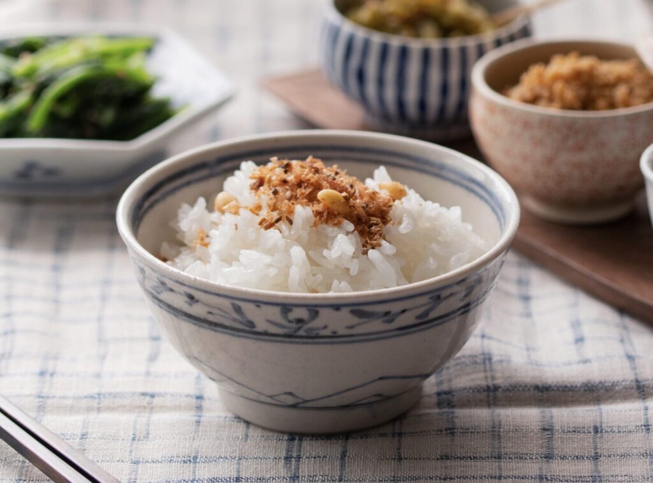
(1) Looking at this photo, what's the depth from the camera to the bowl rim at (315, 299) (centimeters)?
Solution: 34.6 centimetres
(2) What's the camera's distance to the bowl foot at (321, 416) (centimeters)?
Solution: 38.6 centimetres
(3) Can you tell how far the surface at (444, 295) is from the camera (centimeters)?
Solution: 35.6 centimetres
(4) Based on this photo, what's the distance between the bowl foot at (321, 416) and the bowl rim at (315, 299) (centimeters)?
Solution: 5.4 centimetres
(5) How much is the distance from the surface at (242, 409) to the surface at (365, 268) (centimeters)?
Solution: 6.1 centimetres
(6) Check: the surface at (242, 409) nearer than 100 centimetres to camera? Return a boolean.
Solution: True
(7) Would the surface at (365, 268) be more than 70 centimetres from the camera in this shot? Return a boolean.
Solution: False
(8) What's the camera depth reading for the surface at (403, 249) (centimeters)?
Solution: 39.0 centimetres
